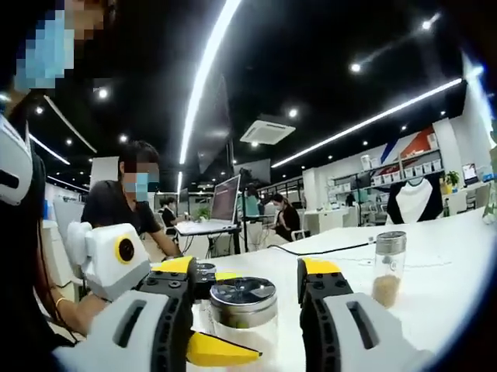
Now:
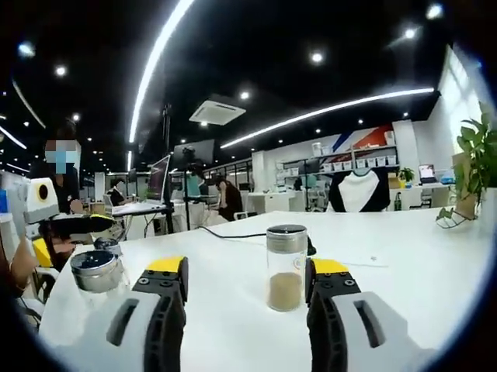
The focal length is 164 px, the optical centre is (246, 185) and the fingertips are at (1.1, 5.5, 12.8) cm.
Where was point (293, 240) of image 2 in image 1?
[397, 243]
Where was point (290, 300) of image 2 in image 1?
[387, 298]
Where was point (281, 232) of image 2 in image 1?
[388, 237]
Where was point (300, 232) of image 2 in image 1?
[402, 236]
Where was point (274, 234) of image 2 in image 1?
[382, 239]
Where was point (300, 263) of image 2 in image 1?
[396, 264]
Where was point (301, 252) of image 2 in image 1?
[404, 252]
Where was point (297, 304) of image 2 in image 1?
[392, 302]
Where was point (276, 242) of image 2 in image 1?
[384, 245]
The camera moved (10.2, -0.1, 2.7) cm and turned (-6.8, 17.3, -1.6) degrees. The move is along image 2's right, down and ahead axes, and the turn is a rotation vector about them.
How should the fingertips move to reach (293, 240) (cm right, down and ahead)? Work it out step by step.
Same point in image 1: (397, 243)
Lens distortion: too large to triangulate
Estimated depth ~ 17.9 cm
Right of the camera ~ 5.5 cm
Down from the camera ~ 6.4 cm
From the fingertips = (right, down, depth) - fingertips = (5.5, 6.4, 17.9) - (1.1, 5.5, 12.8) = (4.4, 0.9, 5.1) cm
If I closed now, would that point be between the fingertips? no
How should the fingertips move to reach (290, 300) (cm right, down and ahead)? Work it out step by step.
Same point in image 1: (387, 298)
Lens distortion: too large to triangulate
Estimated depth ~ 17.7 cm
Right of the camera ~ 5.9 cm
Down from the camera ~ 15.6 cm
From the fingertips = (right, down, depth) - fingertips = (5.9, 15.6, 17.7) - (1.1, 5.5, 12.8) = (4.8, 10.1, 4.9) cm
If I closed now, would that point be between the fingertips? no
